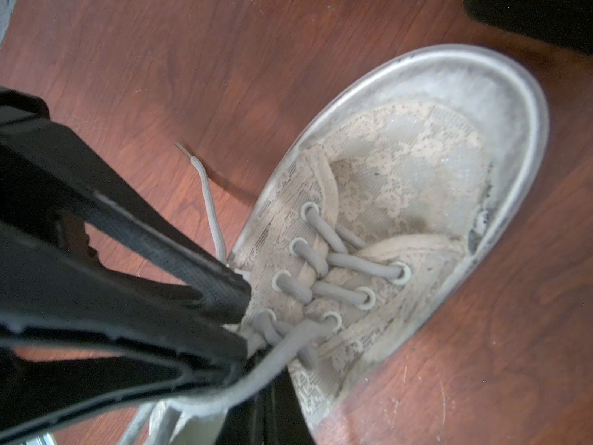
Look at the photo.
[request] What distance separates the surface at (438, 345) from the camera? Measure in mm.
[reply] 141 mm
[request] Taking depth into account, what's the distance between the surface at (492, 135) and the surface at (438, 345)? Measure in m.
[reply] 0.099 m
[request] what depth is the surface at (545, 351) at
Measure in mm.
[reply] 131 mm
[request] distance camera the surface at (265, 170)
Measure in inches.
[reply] 6.5 in
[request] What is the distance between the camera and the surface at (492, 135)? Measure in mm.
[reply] 95 mm
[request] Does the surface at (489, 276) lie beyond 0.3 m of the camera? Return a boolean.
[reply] false
